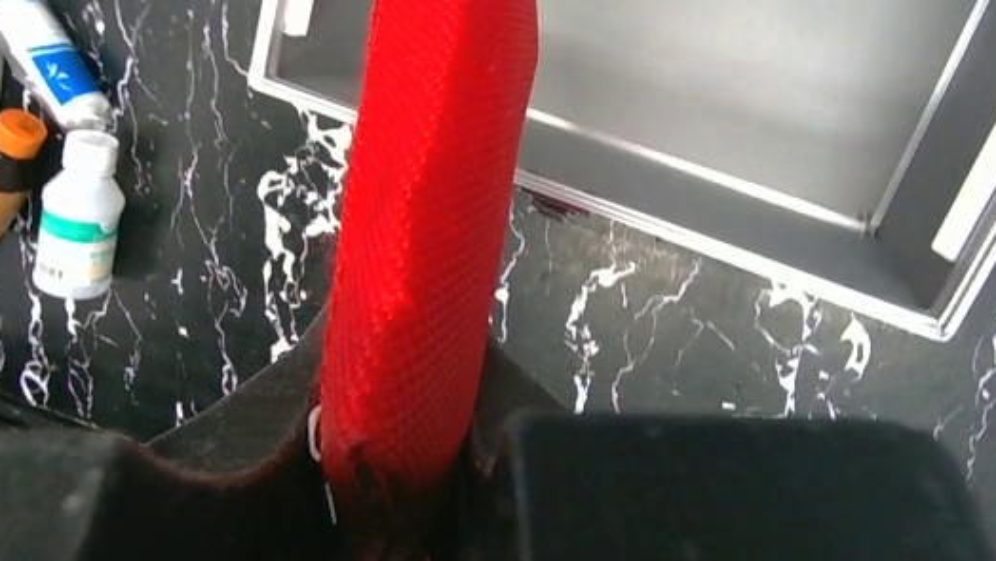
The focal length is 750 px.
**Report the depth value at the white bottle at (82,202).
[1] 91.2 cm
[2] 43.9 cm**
[2] 43.9 cm

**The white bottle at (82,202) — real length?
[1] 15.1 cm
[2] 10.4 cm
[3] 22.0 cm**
[2] 10.4 cm

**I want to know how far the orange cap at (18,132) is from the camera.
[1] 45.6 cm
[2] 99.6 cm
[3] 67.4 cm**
[1] 45.6 cm

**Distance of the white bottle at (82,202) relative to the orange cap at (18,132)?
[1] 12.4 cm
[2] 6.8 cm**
[2] 6.8 cm

